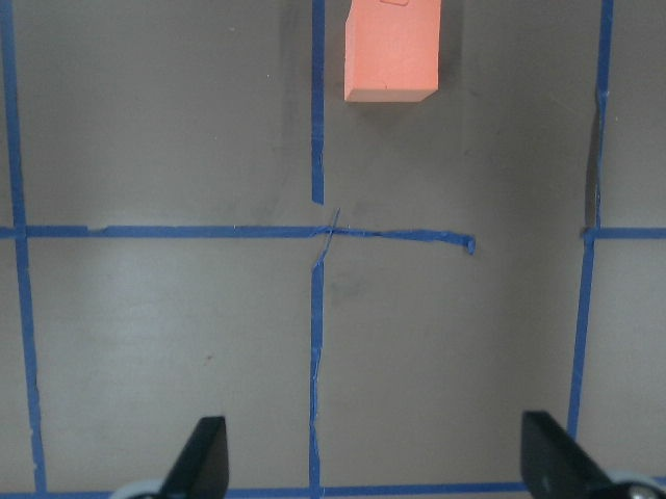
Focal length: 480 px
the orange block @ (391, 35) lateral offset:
25 mm right
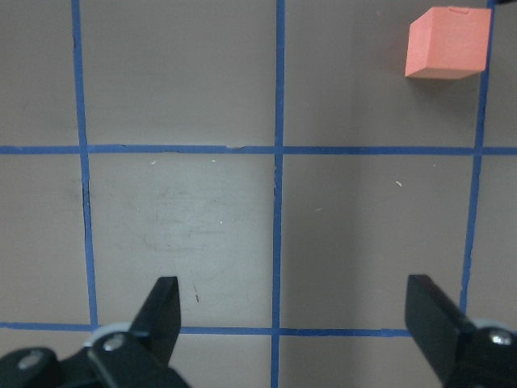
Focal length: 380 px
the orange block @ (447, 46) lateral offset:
166 mm right
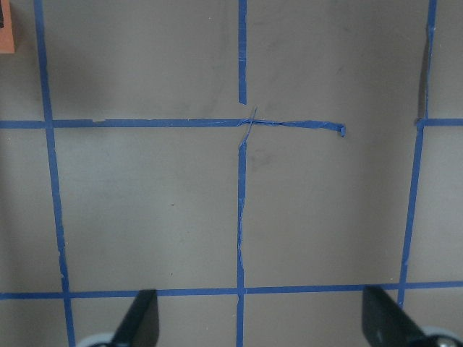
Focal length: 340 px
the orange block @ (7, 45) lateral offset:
274 mm left
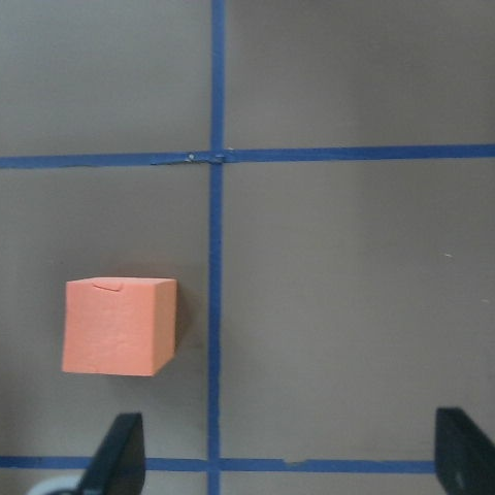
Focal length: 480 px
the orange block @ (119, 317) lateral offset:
99 mm left
